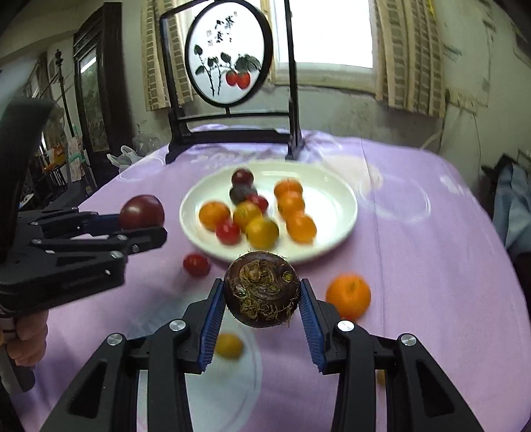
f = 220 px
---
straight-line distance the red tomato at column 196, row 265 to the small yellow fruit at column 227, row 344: 104 mm
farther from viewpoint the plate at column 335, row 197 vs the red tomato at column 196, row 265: the plate
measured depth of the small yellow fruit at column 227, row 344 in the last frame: 159 mm
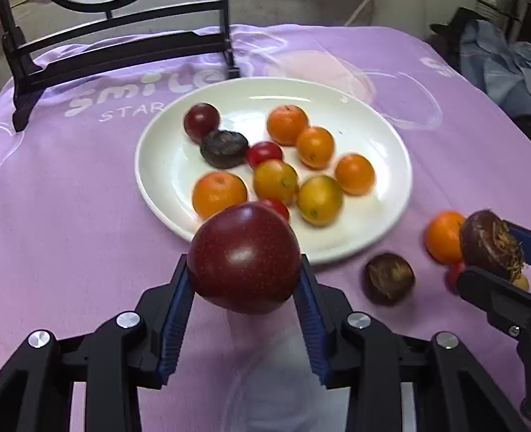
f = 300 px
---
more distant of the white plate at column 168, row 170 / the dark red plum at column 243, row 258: the white plate
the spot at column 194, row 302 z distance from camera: 207 mm
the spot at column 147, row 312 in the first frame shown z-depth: 204 mm
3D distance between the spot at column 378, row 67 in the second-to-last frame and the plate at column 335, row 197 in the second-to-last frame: 777 mm
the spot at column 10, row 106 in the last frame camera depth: 353 mm
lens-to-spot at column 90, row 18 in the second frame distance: 750 mm
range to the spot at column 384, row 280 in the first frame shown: 216 mm
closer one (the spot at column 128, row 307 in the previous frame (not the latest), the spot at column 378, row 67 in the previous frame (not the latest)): the spot at column 128, row 307 in the previous frame (not the latest)
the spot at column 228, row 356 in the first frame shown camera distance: 161 mm
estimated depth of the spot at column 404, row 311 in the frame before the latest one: 179 mm
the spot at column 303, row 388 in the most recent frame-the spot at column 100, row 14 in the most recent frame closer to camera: the spot at column 303, row 388 in the most recent frame
